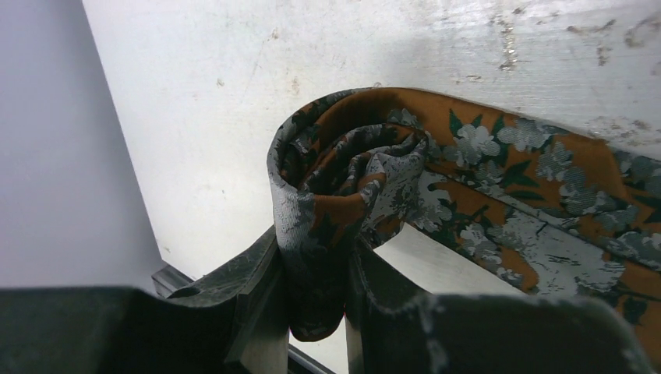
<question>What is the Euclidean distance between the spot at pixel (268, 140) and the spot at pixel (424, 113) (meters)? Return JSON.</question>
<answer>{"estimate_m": 0.123}</answer>
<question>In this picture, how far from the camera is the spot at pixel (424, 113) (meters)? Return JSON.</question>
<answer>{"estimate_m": 0.153}</answer>
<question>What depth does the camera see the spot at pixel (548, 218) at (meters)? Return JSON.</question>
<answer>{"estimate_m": 0.134}</answer>
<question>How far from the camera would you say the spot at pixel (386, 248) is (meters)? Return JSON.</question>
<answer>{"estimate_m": 0.205}</answer>
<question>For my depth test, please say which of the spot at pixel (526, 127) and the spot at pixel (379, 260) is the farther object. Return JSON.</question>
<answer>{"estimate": "spot at pixel (526, 127)"}</answer>
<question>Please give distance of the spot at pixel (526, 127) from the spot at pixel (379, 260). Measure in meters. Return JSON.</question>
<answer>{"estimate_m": 0.082}</answer>
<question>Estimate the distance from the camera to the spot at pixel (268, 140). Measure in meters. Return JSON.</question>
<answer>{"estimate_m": 0.240}</answer>
